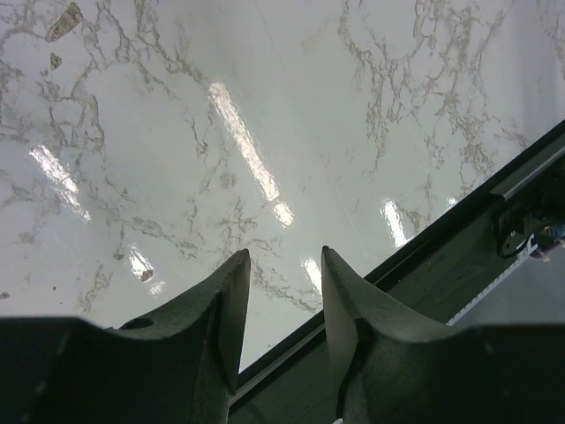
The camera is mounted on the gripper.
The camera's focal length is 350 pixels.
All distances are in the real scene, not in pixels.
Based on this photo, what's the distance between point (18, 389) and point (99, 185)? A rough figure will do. 0.22 m.
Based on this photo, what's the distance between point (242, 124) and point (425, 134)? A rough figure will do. 0.19 m.
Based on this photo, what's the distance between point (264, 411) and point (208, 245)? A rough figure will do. 0.20 m.
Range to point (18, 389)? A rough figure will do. 0.03 m.
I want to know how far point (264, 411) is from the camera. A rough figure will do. 0.35 m.
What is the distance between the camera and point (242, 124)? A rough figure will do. 0.26 m.
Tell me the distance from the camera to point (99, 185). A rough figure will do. 0.23 m.
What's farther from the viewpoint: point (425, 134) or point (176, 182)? Point (425, 134).
